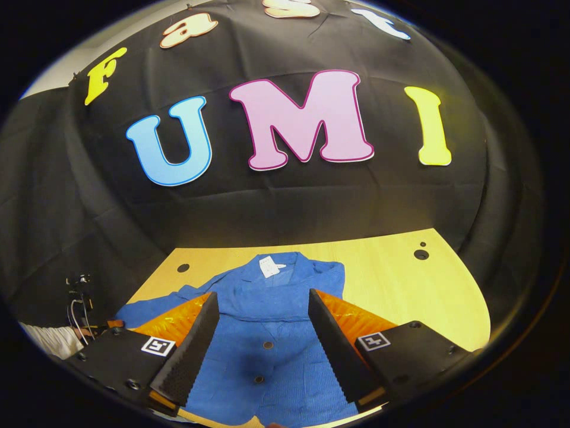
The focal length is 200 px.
estimated depth of the table located at x=398, y=285 = 16.0 inches
depth reading for the jacket located at x=267, y=333 = 13.2 inches
est. distance the jacket located at x=267, y=333 to the spot at pixel x=135, y=124 = 32.0 inches
range the spot at pixel x=370, y=211 to the table located at x=398, y=285 = 11.1 inches
true distance the spot at pixel x=359, y=194 to the spot at pixel x=394, y=189 = 4.9 inches
